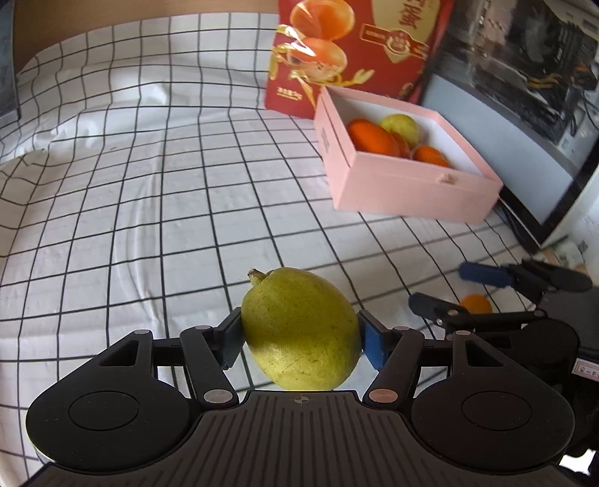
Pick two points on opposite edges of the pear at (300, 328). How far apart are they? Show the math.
True size ≈ 5.2 cm
Opposite edges: (243, 330), (358, 327)
Apparent size = √((358 − 243)² + (330 − 327)²) = 115 px
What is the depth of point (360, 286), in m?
0.218
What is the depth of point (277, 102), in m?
0.396
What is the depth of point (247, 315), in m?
0.125
